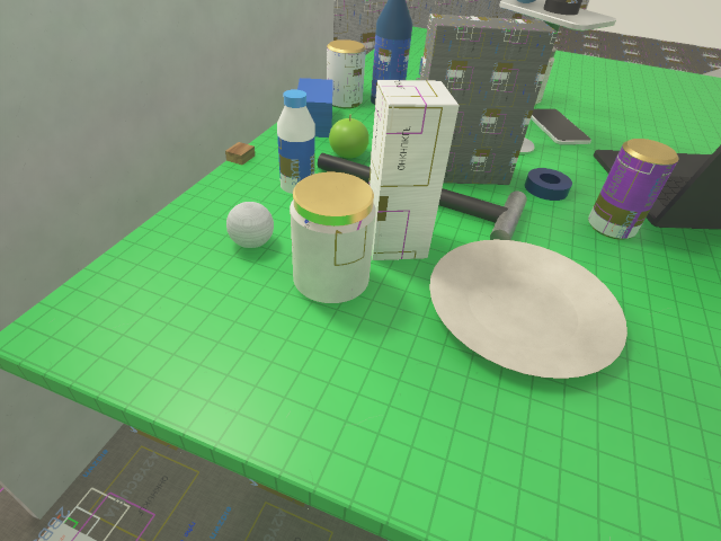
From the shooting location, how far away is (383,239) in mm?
552

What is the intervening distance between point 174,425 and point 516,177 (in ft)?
2.032

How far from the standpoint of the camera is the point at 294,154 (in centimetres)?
63.4

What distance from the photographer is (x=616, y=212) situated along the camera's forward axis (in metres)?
0.615

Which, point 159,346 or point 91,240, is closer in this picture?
point 159,346

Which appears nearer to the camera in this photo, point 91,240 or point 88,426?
point 91,240

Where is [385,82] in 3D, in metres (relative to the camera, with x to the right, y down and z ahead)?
(0.027, -0.197, 0.485)

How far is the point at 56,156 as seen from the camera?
2.398 feet

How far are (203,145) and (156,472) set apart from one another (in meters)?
0.737

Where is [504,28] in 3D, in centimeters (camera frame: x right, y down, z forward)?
(18.1, -30.5, 58.2)

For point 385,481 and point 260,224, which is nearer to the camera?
point 385,481

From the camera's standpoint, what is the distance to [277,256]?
1.862 feet

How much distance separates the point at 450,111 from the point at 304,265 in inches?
8.38

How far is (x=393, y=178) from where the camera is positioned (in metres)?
0.498

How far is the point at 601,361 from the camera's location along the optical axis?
0.455m

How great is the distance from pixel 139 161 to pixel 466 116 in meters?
0.631

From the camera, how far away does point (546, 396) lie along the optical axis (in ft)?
1.439
